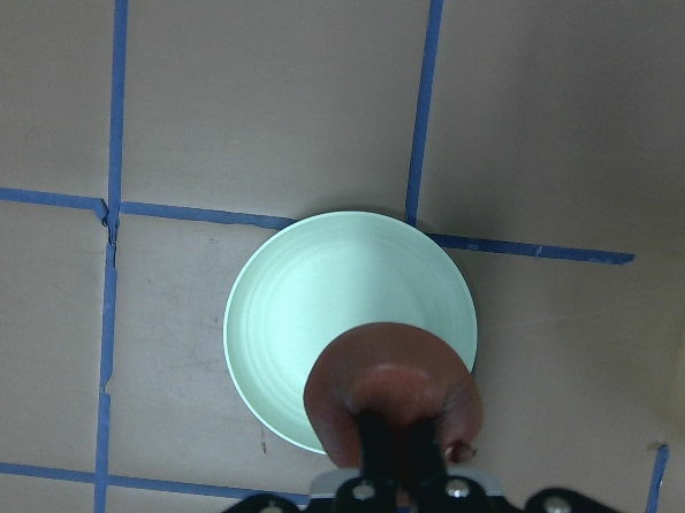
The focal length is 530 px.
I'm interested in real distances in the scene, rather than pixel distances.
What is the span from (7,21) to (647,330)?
57.4cm

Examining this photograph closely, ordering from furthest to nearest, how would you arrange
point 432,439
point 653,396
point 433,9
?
point 653,396, point 433,9, point 432,439

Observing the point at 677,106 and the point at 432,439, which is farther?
the point at 677,106

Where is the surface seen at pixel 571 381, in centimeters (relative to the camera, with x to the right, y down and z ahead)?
(19.5, 10.6, 45.0)

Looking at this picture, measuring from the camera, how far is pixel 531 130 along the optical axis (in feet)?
1.388

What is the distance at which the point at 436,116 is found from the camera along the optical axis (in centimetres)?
42.3

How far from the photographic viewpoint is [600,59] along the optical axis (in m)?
0.415

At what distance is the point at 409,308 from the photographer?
1.440ft

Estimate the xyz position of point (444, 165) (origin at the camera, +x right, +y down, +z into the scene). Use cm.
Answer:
(8.2, -7.4, 42.8)

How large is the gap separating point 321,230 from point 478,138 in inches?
5.71

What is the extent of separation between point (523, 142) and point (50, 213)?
387 millimetres

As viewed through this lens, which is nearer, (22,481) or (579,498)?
(579,498)

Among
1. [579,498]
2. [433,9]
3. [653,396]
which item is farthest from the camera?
[653,396]

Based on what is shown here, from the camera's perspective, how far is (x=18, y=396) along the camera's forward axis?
46.1cm

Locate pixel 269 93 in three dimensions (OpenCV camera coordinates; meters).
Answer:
(-0.057, -0.129, 0.424)

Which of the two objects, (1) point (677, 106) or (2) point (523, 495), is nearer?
(1) point (677, 106)

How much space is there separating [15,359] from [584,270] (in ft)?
1.585

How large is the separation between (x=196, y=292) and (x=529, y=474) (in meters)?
0.327

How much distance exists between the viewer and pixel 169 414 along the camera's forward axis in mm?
461

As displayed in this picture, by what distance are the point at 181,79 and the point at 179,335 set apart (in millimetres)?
208

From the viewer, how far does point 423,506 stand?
0.113 m

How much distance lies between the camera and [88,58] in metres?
0.423

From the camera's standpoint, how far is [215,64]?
0.422 meters
